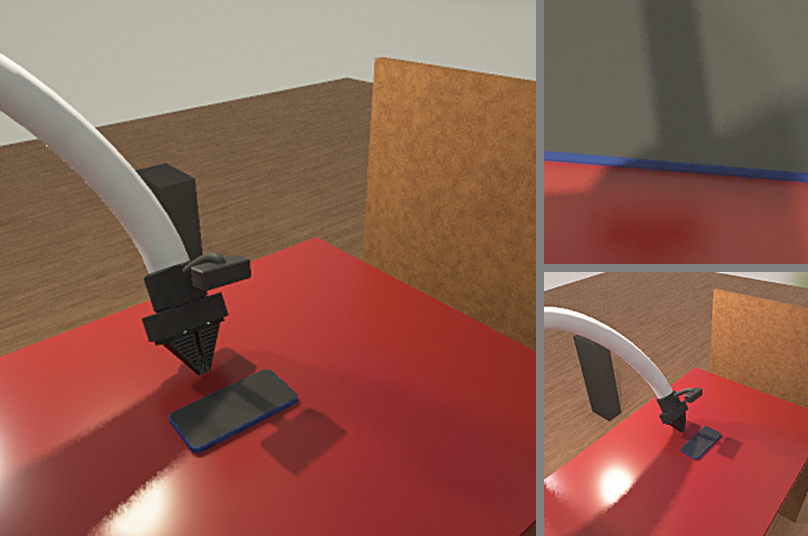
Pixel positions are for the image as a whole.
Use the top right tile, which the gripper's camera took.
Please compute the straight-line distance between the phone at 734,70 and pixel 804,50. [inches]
0.9 in

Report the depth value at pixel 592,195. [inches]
5.4 in

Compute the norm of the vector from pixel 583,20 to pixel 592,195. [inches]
2.1 in

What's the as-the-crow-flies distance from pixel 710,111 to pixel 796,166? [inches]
1.2 in

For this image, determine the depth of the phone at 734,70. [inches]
5.4 in

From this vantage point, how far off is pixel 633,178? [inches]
5.4 in

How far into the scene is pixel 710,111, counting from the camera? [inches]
5.3 in

